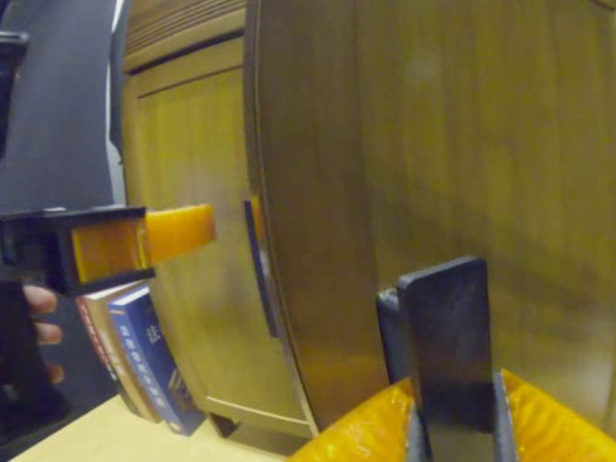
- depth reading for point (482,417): 103 millimetres
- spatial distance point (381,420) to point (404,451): 16 millimetres
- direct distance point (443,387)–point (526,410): 27 millimetres
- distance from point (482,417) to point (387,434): 34 millimetres
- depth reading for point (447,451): 99 millimetres
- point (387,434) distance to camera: 92 millimetres
